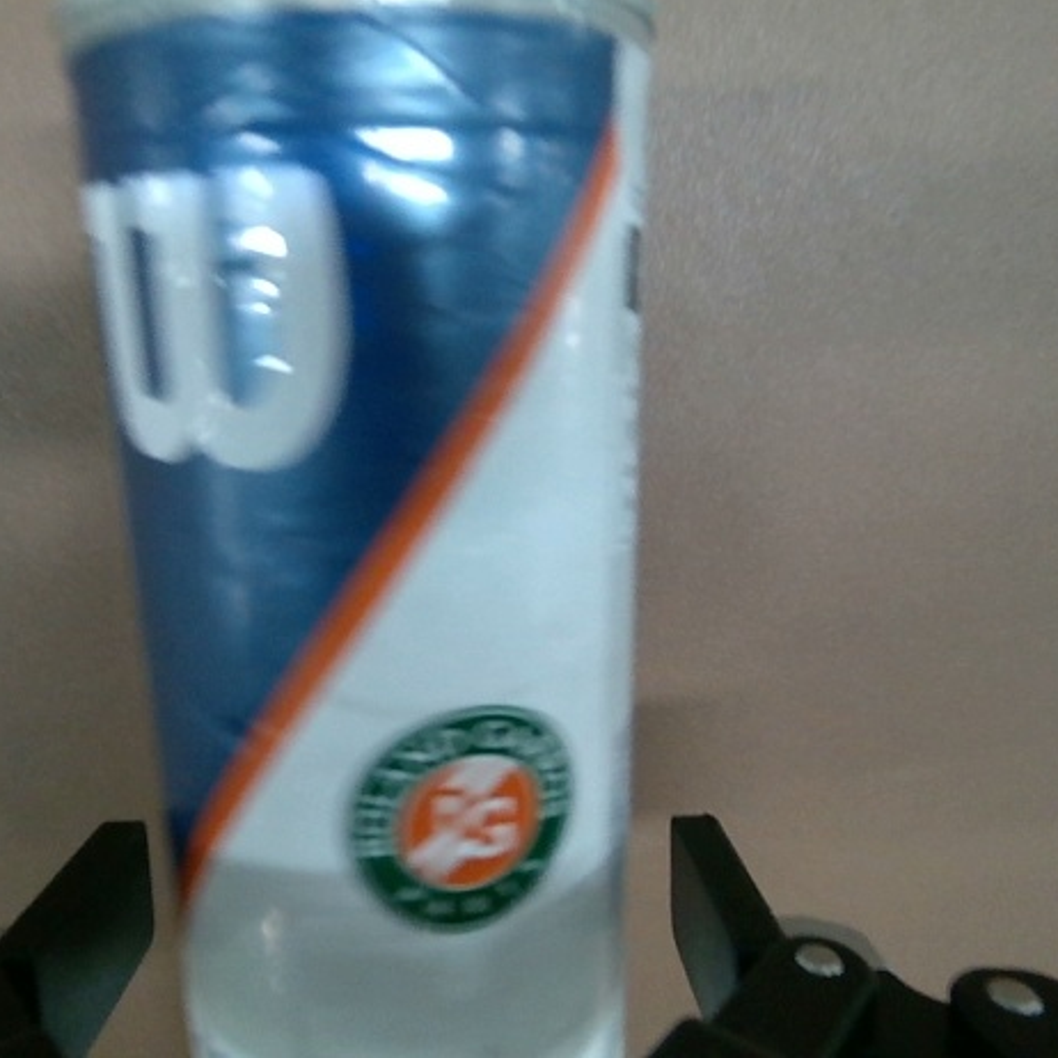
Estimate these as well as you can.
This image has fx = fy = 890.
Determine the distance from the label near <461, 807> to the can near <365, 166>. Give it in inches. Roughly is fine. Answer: 3 inches
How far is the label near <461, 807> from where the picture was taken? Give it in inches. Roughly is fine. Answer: 4 inches
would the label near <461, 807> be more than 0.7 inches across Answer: yep
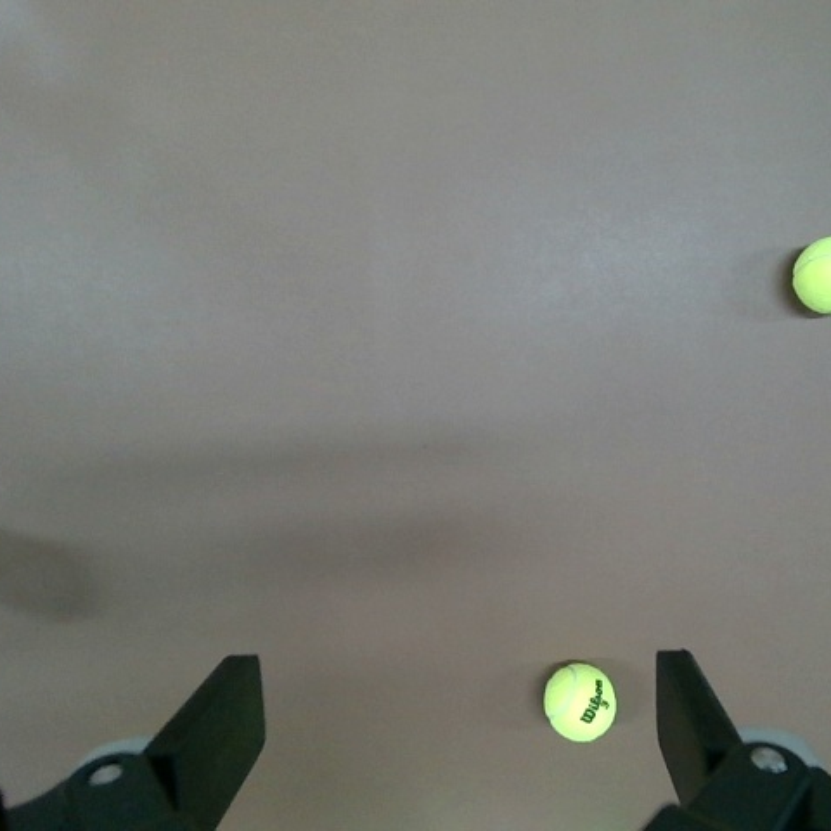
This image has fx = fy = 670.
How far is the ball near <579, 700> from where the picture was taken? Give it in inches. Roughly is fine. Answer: 24 inches
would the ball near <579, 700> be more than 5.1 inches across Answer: nope
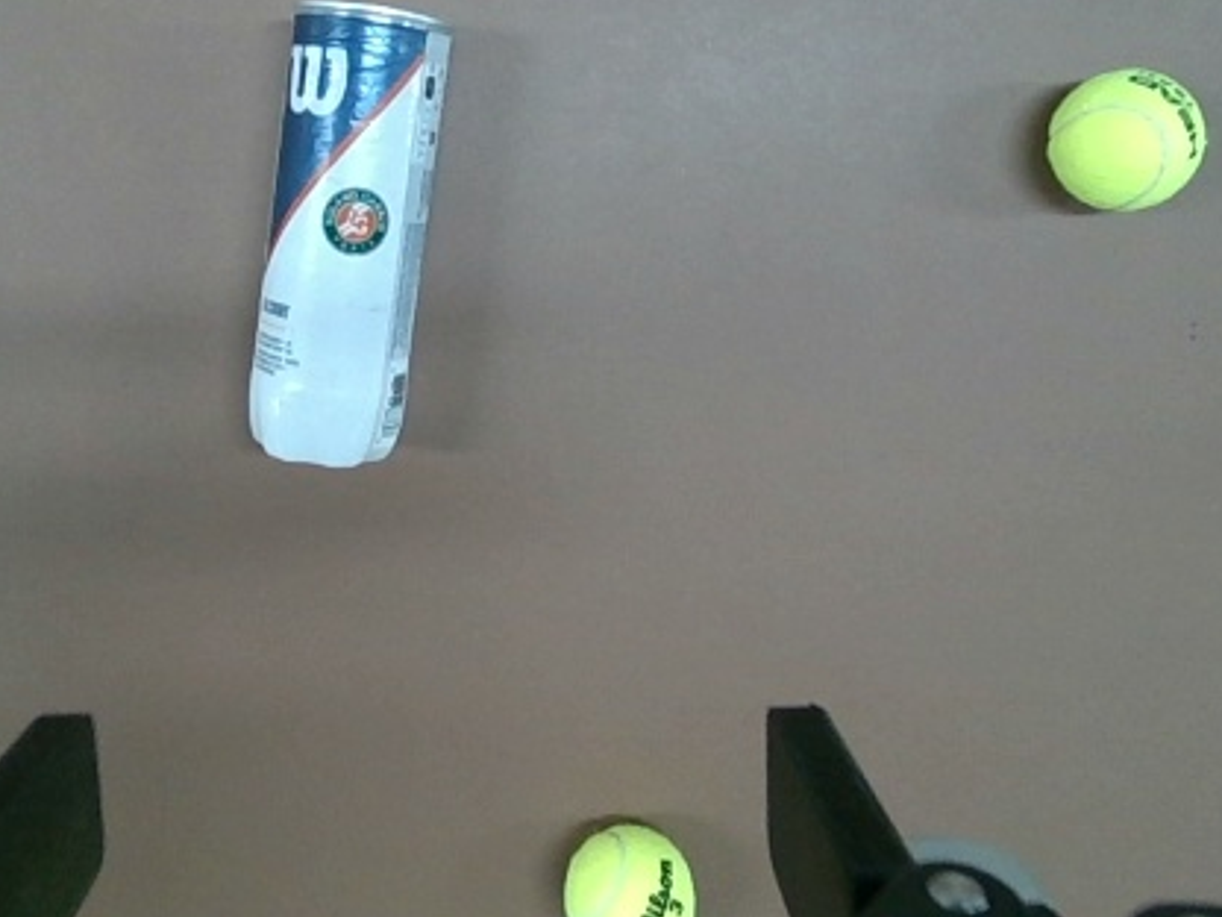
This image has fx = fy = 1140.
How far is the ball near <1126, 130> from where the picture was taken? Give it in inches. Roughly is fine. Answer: 20 inches
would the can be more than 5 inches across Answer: nope
